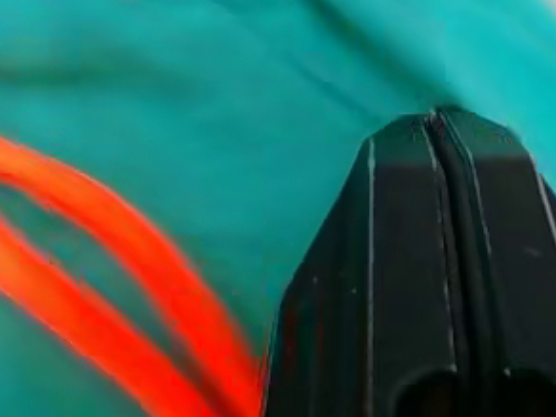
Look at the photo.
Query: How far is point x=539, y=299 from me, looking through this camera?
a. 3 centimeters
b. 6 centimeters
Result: b
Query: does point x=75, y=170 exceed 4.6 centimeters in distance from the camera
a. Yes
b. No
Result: a
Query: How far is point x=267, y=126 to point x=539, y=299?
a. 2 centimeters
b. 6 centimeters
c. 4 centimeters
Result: b
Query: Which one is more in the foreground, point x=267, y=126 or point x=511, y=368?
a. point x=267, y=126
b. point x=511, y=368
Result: b
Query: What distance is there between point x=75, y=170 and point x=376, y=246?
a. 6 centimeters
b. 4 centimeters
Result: a
